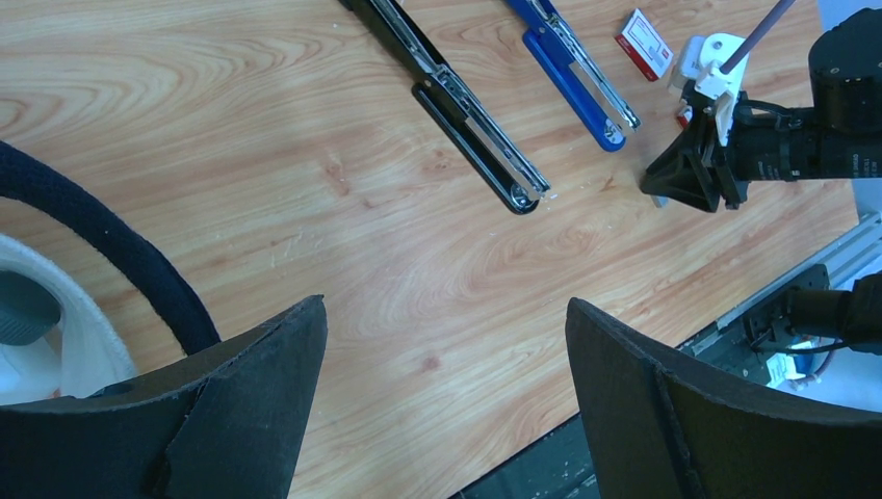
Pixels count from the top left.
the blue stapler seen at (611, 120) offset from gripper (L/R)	right 16.1 centimetres
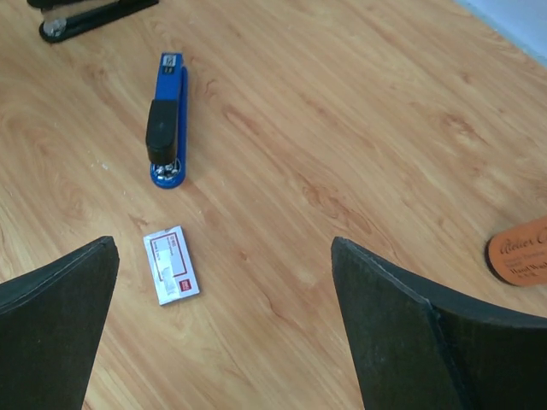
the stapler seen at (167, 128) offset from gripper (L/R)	left 4.9 centimetres
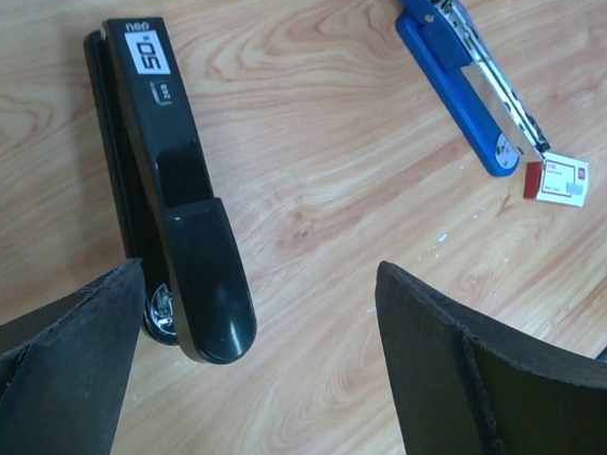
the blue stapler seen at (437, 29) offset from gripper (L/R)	right 10.8 centimetres
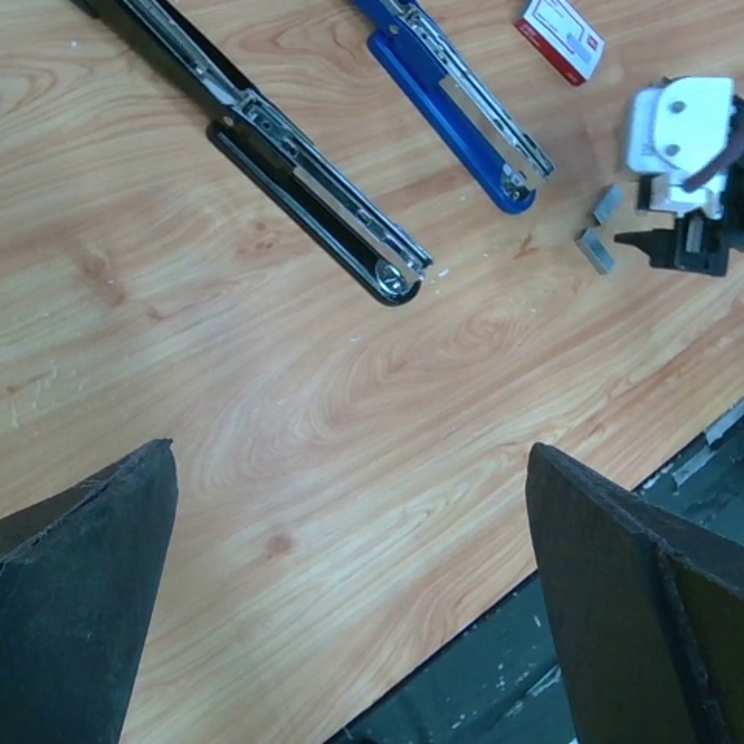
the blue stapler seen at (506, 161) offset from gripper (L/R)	right 10.0 centimetres
